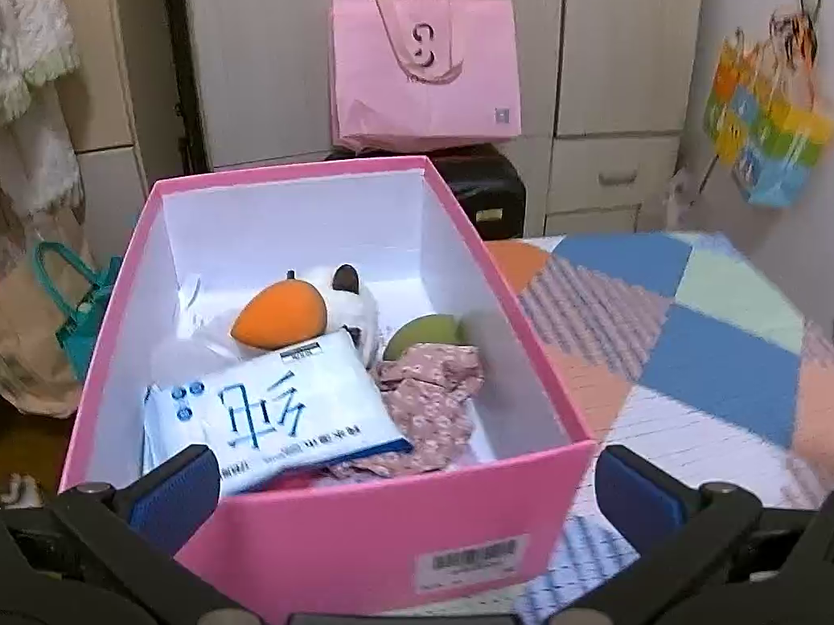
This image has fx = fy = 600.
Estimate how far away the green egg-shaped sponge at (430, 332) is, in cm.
38.1
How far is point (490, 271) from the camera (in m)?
0.32
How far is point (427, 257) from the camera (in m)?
0.45
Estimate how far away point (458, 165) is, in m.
1.00
